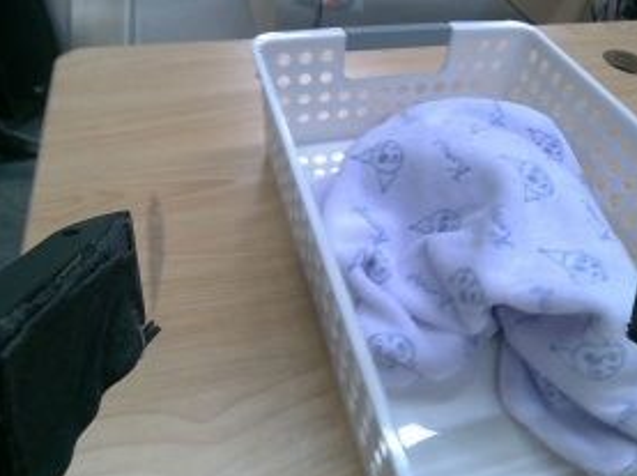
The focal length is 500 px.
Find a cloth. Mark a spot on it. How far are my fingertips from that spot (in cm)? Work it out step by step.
Where the fingertips would meet: pixel (381, 249), depth ≈ 11.2 cm
Cloth: pixel (479, 249), depth ≈ 22.0 cm
Ahead = object depth − fingertip depth = 22.0 − 11.2 = 10.8 cm
Right of the fingertips ≈ 5.4 cm
Down from the fingertips ≈ 0.7 cm
Straight-line distance = √(ahead² + right² + down²) = √(10.8² + 5.4² + 0.7²) = 12.1 cm
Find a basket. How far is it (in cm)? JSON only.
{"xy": [442, 444], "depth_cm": 23.2}
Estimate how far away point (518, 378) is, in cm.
24.6
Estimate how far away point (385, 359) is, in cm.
22.9
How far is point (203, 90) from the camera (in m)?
0.413
